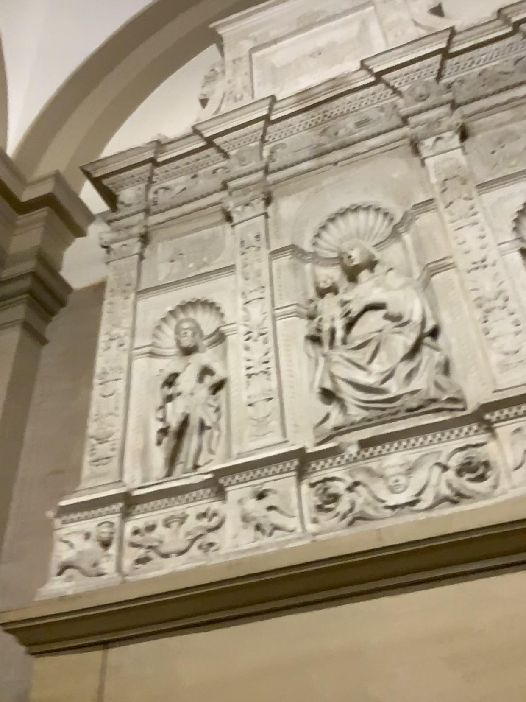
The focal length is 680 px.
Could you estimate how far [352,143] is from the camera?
9.29 feet

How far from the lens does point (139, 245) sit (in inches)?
116

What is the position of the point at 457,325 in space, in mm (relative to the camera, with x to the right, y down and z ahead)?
(605, -81, 2114)

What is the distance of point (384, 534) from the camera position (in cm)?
165

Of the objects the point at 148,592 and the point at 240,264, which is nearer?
the point at 148,592

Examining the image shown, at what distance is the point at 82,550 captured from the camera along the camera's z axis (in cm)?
205

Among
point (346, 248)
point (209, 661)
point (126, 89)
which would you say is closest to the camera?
point (209, 661)

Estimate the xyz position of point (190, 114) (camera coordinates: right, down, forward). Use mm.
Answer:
(-350, -1134, 3285)

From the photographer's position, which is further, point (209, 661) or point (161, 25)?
point (161, 25)

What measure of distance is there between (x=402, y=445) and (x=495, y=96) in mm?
1572

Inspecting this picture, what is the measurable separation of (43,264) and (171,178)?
0.70 metres

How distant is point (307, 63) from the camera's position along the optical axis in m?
3.26

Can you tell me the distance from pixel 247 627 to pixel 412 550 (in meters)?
0.47

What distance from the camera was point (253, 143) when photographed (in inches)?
119

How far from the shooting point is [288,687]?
162 centimetres

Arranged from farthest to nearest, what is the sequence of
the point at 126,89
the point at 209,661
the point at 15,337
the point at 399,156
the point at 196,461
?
the point at 126,89, the point at 15,337, the point at 399,156, the point at 196,461, the point at 209,661

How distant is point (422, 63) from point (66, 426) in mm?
2114

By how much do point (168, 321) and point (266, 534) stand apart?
1051 mm

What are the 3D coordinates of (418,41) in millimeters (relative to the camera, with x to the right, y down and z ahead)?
(676, -1338, 2933)

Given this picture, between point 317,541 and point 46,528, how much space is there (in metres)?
1.19

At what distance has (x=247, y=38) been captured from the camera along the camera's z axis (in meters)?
3.51

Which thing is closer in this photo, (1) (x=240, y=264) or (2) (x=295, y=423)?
(2) (x=295, y=423)

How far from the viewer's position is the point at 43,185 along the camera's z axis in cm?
335
